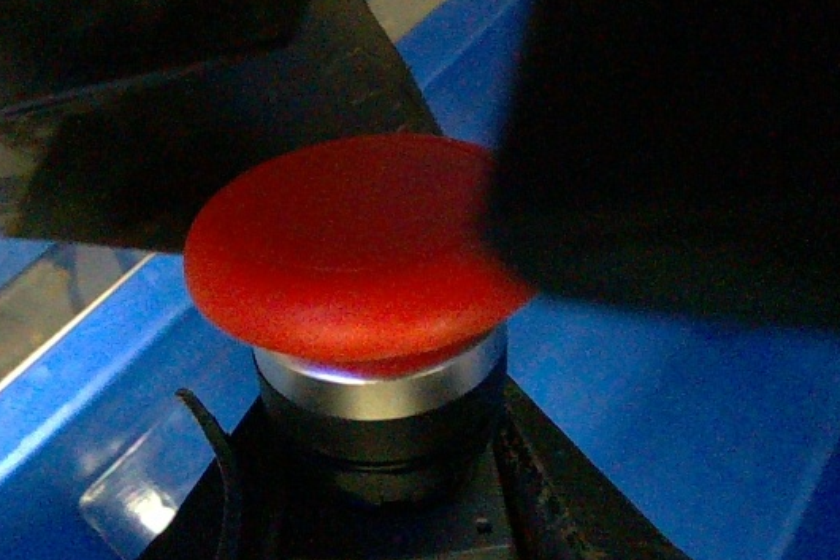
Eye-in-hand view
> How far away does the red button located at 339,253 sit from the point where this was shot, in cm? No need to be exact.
About 6 cm from the camera.
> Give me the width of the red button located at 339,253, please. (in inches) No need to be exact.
Close to 1 in.
